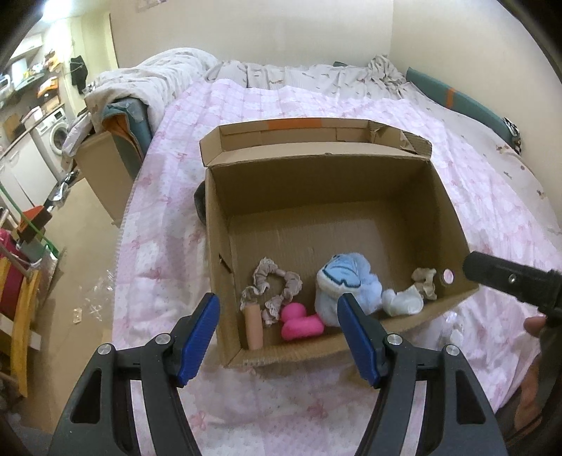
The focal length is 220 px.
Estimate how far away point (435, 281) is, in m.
0.245
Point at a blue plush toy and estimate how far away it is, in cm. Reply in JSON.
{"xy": [346, 273], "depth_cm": 19.9}
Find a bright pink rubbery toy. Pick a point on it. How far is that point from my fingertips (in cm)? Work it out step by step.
Where the fingertips would meet: at (278, 295), depth: about 13.1 cm
Bright pink rubbery toy: at (297, 325), depth: about 20.8 cm
Forward = object depth - fingertip depth = 20.8 - 13.1 = 7.7 cm
Right of the fingertips: about 2.0 cm
Down from the fingertips: about 5.4 cm
Straight-line distance = sqrt(forward^2 + right^2 + down^2) = sqrt(7.7^2 + 2.0^2 + 5.4^2) = 9.6 cm
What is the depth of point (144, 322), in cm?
22.7
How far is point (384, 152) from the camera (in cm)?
22.8
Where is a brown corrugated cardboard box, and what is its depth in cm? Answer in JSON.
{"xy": [299, 192], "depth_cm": 26.7}
